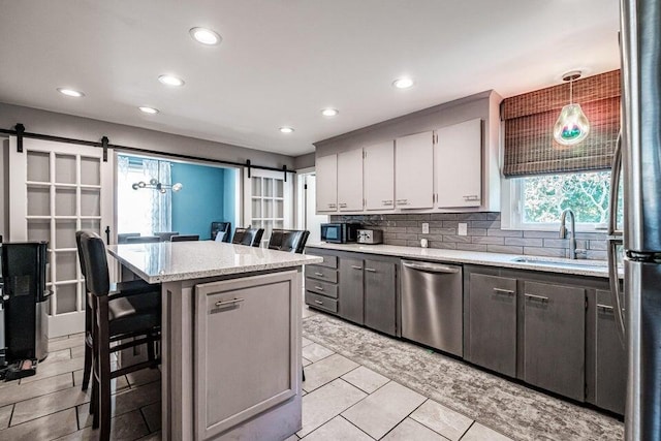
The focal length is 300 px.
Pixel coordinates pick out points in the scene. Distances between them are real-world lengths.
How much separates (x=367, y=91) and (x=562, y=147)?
1.71 meters

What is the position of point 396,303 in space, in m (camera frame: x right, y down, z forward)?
(0.65, 0.82, 3.00)

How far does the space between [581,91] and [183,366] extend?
336 centimetres

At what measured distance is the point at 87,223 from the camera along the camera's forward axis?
11.2 ft

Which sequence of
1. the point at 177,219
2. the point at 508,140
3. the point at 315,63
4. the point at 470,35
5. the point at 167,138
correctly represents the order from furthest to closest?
the point at 177,219 → the point at 167,138 → the point at 508,140 → the point at 315,63 → the point at 470,35

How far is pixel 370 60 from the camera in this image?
7.20 ft

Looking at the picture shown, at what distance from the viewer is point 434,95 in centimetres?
280

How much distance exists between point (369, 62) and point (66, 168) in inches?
133

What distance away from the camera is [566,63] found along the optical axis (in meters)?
2.20

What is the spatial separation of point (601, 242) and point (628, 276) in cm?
234

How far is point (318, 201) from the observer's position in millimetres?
4434

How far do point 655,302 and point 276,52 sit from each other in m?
2.23

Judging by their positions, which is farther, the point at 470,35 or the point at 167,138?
the point at 167,138

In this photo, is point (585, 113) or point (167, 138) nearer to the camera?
point (585, 113)

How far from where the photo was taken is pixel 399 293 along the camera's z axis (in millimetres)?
2977

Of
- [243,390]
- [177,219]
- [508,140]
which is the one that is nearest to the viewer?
[243,390]

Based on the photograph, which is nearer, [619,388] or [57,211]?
[619,388]

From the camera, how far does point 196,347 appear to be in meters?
1.40

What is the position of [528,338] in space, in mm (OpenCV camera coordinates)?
(1403, 835, 2150)

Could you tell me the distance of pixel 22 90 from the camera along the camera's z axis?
267 centimetres

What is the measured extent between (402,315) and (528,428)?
4.28 feet

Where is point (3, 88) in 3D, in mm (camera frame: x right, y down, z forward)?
(-2832, -1145, 2627)

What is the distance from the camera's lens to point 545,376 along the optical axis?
2.07m
